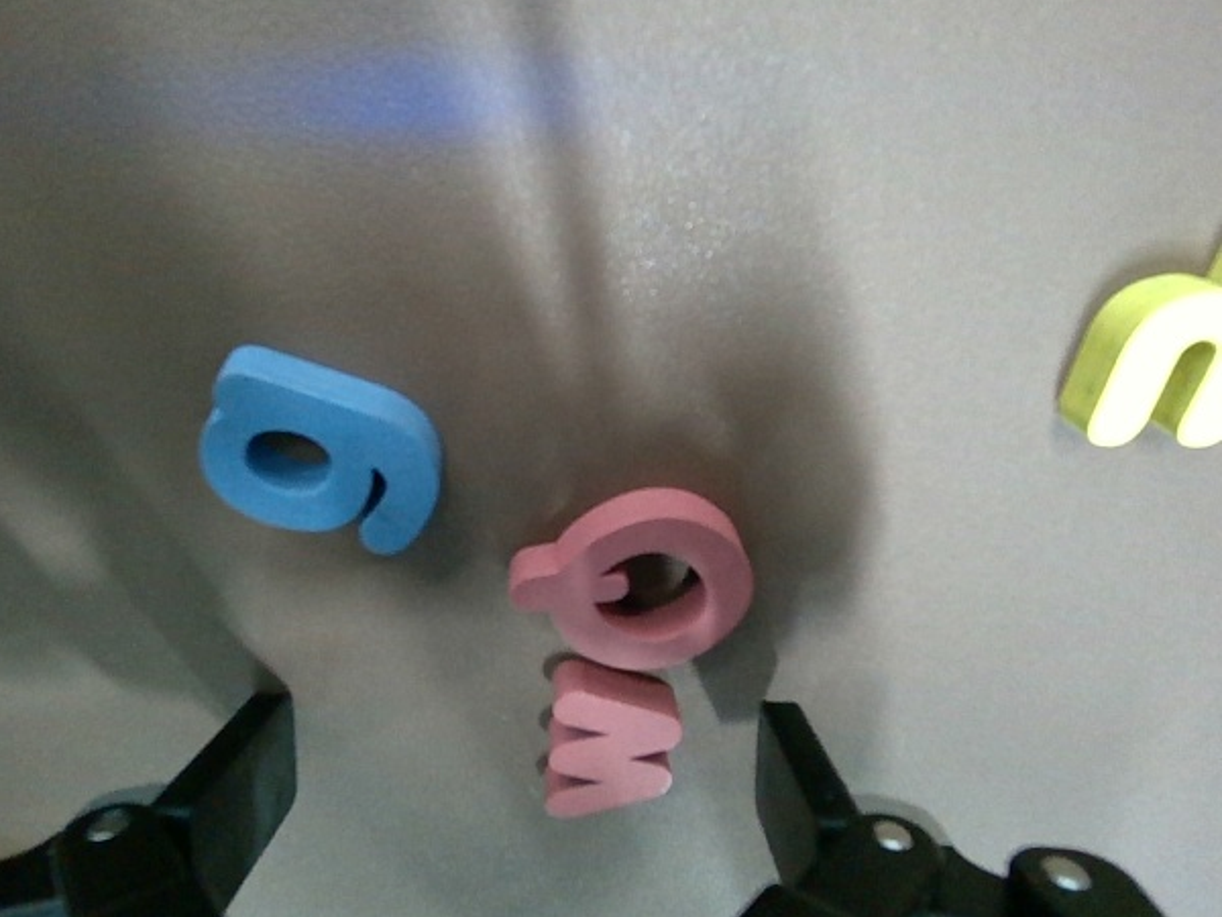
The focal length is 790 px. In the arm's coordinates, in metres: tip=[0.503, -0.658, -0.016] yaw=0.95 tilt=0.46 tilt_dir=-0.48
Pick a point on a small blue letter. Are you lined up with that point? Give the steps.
Small blue letter: pixel (310, 447)
Spot straight below the gripper: (527, 739)
Error right in the image ≈ -0.028 m
Error up in the image ≈ 0.080 m
Image right, in the arm's axes = (cos(yaw), sin(yaw)) = (cos(0.95), sin(0.95)) = (0.582, 0.813)
Image up, in the arm's axes = (-sin(yaw), cos(yaw)) = (-0.813, 0.582)
Move = error right × image right + error up × image up = -0.028 × (0.582, 0.813) + 0.080 × (-0.813, 0.582) = (-0.081, 0.024) m
New position = tip + move = (0.503, -0.658) + (-0.081, 0.024) = (0.422, -0.634) m
Distance to move = √((-0.081)² + 0.024²) = 0.084 m
Lined up (within 0.02 m)? 0.084 ≥ 0.02, so no
